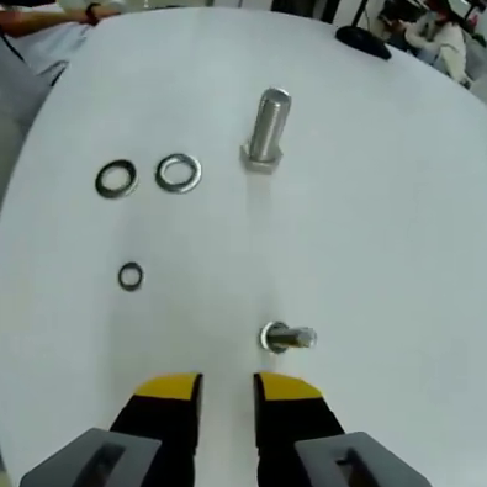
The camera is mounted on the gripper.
From the look of it, the small washer near [178, 158] is 19 cm from the camera.
The true width of the small washer near [178, 158] is 3 cm.
